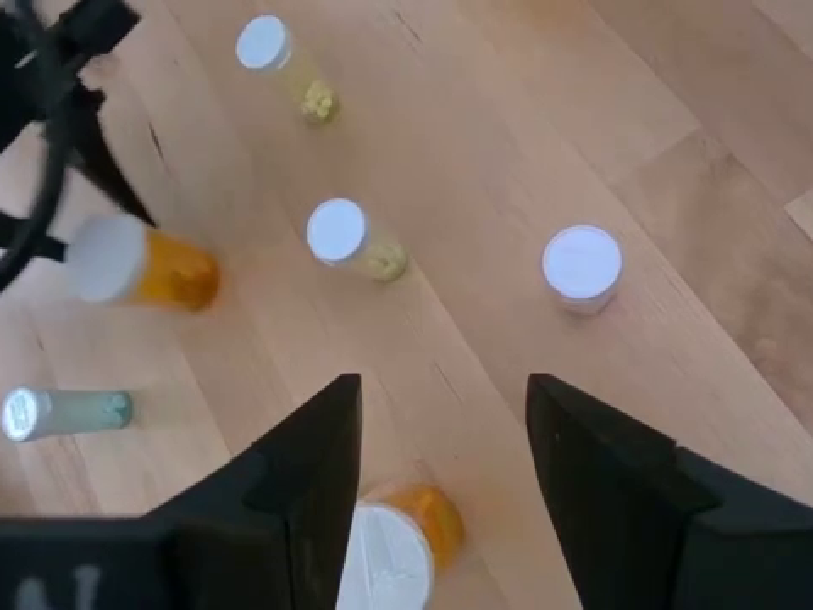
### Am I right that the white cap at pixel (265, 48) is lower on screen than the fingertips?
No.

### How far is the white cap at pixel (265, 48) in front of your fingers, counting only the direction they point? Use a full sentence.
Looking down the gripper's axis, the fingertips are behind the white cap at pixel (265, 48) by 0.180 meters.

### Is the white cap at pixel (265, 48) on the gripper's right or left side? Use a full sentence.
Aligning the TCP with the white cap at pixel (265, 48) requires a shift to the left.

